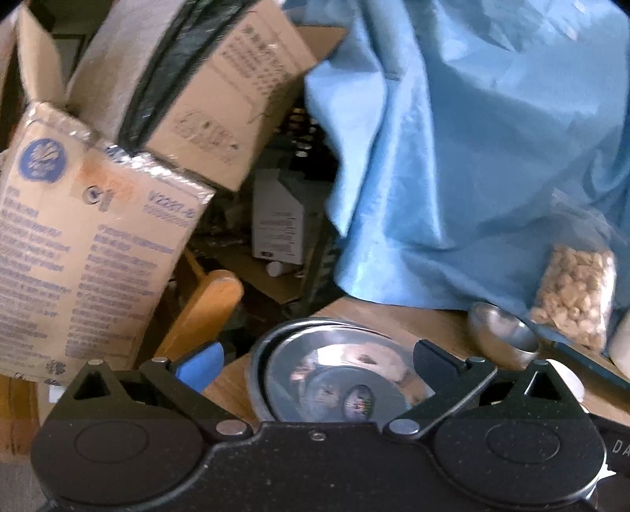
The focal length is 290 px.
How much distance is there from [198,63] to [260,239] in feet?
1.209

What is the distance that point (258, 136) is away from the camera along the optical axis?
298 millimetres

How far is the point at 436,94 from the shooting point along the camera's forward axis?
1.055 ft

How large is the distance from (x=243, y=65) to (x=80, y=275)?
0.811 feet

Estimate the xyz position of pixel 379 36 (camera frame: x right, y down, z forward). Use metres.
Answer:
(0.076, -0.292, 0.276)

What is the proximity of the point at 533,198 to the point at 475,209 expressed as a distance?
0.334ft

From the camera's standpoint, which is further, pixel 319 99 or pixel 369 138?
pixel 369 138

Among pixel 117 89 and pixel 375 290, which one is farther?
pixel 375 290

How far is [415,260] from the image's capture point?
44.6 centimetres

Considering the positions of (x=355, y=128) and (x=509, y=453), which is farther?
(x=355, y=128)

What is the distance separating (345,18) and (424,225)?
0.326 meters

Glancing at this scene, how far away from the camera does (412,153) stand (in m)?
0.347

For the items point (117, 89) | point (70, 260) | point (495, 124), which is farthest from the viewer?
point (495, 124)

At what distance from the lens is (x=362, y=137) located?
0.916ft

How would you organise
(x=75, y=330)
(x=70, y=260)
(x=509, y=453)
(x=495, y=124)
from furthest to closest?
(x=495, y=124) → (x=75, y=330) → (x=70, y=260) → (x=509, y=453)

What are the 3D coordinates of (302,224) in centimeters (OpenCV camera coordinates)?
(-2.5, -7.1, 45.1)

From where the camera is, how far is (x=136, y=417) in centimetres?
5.5

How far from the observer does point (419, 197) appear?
1.252 feet

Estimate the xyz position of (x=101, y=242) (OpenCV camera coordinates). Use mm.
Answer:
(-191, -25, 207)

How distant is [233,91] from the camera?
23.6cm

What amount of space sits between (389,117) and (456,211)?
0.620ft

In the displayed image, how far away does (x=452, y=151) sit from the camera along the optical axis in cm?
36.6

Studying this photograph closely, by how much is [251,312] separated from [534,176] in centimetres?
48.0
